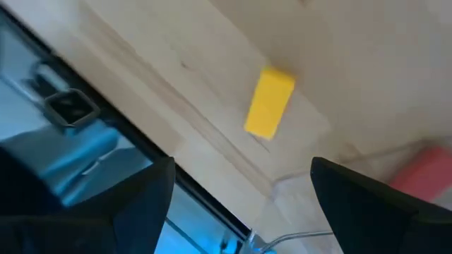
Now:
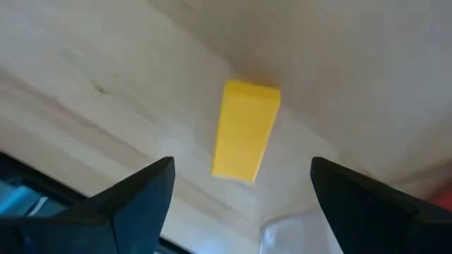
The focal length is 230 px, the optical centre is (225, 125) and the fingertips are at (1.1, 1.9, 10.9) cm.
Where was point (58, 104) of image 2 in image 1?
[153, 72]
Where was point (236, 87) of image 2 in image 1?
[268, 72]
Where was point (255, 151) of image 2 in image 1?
[274, 117]
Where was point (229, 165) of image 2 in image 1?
[256, 125]
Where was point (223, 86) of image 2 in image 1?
[260, 69]
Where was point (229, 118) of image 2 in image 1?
[261, 92]
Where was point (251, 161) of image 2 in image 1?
[271, 124]
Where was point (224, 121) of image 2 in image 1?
[257, 94]
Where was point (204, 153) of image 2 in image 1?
[241, 115]
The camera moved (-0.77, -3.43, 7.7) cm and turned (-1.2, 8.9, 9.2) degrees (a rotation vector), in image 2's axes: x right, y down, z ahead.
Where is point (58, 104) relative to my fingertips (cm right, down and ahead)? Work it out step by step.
In image 1: (153, 72)
Lens distortion: small
With the camera's turn undone = (153, 72) rotated by (1.2, -8.9, -9.2) degrees = (102, 79)
Shift in x = 102 − 58 = 44 px
Pixels from centre = 102 − 225 = -123 px
Depth = (focal length × move right − pixels from centre × move ahead) ÷ shift = (230 × (-0.77) − (-123) × 7.7) ÷ 44 = (-177.1 − (-947.1)) ÷ 44 = 770 ÷ 44 = 17.5 cm
Right of the camera = (x − centre x) × depth ÷ focal length = (58 − 225) × 17.5 ÷ 230 = -12.7 cm
Down from the camera = (y − centre y) × depth ÷ focal length = (104 − 125) × 17.5 ÷ 230 = -1.6 cm
Offset = (right, down, depth) − fingertips = (-12.7, -1.6, 17.5) − (1.1, 1.9, 10.9) = (-13.8, -3.5, 6.6) cm
Between the fingers? no
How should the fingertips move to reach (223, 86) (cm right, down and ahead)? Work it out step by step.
In image 1: (260, 69)
Lens distortion: small
With the camera's turn undone = (260, 69) rotated by (1.2, -8.9, -9.2) degrees = (215, 62)
Shift in y = 62 − 86 = -24 px
Pixels from centre = 62 − 125 = -63 px
Depth = (focal length × move down − pixels from centre × move ahead) ÷ shift = (230 × (-3.43) − (-63) × 7.7) ÷ (-24) = (-788.9 − (-485.1)) ÷ (-24) = -303.8 ÷ (-24) = 12.7 cm
Right of the camera = (x − centre x) × depth ÷ focal length = (223 − 225) × 12.7 ÷ 230 = -0.1 cm
Down from the camera = (y − centre y) × depth ÷ focal length = (86 − 125) × 12.7 ÷ 230 = -2.2 cm
Offset = (right, down, depth) − fingertips = (-0.1, -2.2, 12.7) − (1.1, 1.9, 10.9) = (-1.2, -4.1, 1.8) cm
Between the fingers? no
